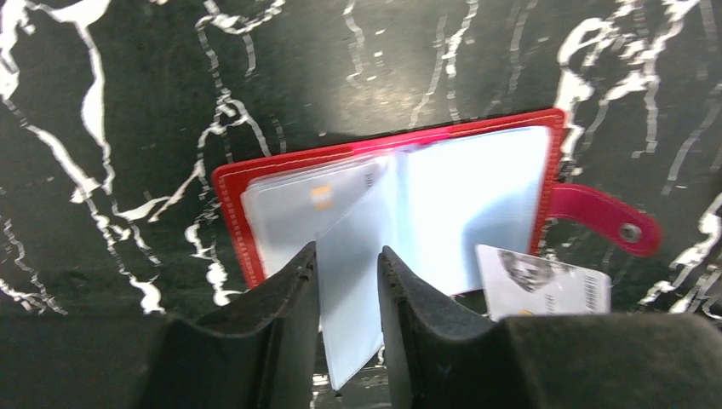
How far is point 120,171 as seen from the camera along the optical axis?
14.3cm

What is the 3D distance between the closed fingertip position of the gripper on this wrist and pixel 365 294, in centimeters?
3.0

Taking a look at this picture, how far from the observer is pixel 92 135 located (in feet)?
0.44

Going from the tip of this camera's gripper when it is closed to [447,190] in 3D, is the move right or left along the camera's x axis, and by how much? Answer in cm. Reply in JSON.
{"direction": "right", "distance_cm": 4.5}

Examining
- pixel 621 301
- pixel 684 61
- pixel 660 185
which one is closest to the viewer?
pixel 684 61

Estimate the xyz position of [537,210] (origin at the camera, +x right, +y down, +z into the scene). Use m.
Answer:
(0.095, 0.001, 0.189)

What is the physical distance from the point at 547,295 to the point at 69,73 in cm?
20.1

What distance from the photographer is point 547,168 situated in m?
0.18

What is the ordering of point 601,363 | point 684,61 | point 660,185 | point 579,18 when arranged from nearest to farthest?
point 601,363, point 579,18, point 684,61, point 660,185

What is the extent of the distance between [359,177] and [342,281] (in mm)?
44

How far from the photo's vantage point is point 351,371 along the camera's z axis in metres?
0.17

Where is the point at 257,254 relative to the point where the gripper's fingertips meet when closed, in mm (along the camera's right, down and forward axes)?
(-42, 4, 20)

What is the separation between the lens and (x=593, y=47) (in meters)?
0.16

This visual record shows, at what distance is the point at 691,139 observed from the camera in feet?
0.64

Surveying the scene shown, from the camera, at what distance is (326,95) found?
144mm

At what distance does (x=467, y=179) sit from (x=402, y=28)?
70 millimetres

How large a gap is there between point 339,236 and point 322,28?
0.08 meters

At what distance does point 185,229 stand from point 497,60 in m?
0.15

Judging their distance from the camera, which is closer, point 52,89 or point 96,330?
point 96,330

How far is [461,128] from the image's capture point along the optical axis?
0.529 ft

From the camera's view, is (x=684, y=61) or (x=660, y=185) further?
(x=660, y=185)

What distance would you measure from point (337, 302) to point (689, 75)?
0.648ft

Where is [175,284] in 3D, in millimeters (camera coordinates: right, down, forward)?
(-86, 37, 177)

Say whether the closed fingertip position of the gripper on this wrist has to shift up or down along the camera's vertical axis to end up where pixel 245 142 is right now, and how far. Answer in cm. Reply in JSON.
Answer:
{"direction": "up", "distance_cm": 4.4}

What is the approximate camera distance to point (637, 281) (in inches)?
10.13

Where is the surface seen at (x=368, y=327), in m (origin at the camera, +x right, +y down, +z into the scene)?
(0.007, 0.057, 0.175)

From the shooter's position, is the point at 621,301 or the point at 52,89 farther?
the point at 621,301
